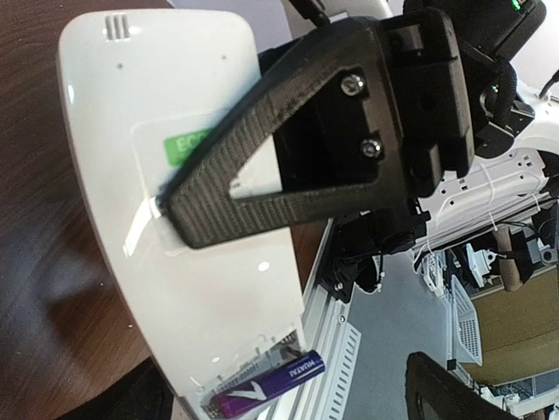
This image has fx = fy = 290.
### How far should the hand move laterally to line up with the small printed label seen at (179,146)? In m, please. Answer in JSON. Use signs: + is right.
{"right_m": -0.026}

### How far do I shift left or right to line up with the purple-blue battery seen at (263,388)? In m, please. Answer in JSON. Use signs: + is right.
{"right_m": -0.009}

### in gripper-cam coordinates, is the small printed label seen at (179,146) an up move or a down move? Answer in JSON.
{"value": "up"}

